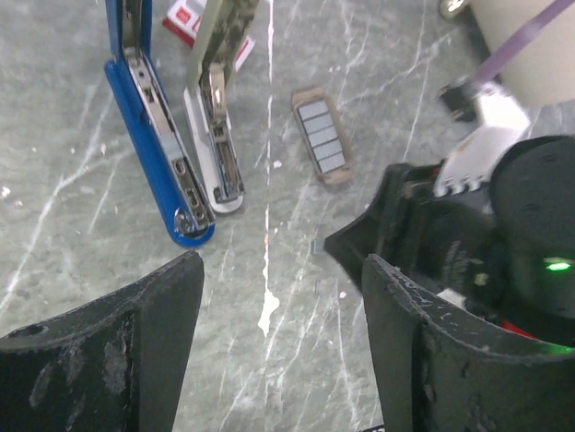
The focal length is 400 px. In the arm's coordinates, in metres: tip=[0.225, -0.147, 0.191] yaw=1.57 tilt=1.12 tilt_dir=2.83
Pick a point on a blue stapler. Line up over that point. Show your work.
Blue stapler: pixel (131, 74)
Where the gripper would land: (159, 262)
Error right in the image ≈ -0.035 m
Error up in the image ≈ 0.129 m
Image right, in the arm's axes = (cos(yaw), sin(yaw)) = (cos(1.57), sin(1.57)) = (0.001, 1.000)
Image up, in the arm's axes = (-sin(yaw), cos(yaw)) = (-1.000, 0.001)
Move = error right × image right + error up × image up = -0.035 × (0.001, 1.000) + 0.129 × (-1.000, 0.001) = (-0.129, -0.035) m
New position = tip + move = (0.225, -0.147) + (-0.129, -0.035) = (0.096, -0.182) m
Distance to move = √((-0.129)² + (-0.035)²) = 0.134 m
Lined up before moving (within 0.02 m)? 0.134 ≥ 0.02, so no
